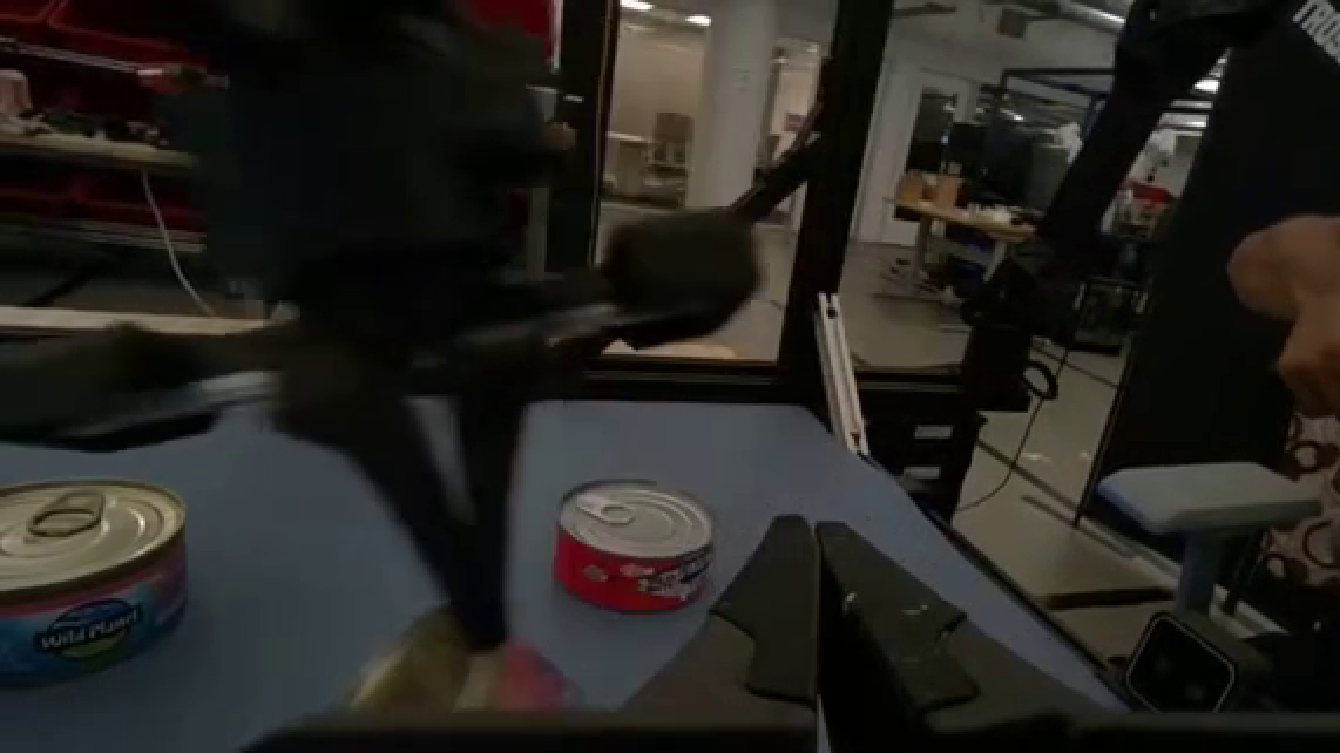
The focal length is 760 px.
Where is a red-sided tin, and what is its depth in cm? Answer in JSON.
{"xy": [634, 526], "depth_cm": 39.4}
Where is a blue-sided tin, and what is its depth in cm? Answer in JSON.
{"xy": [90, 531], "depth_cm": 30.2}
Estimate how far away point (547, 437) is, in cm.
55.2
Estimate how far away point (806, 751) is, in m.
0.04
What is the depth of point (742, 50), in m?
4.68
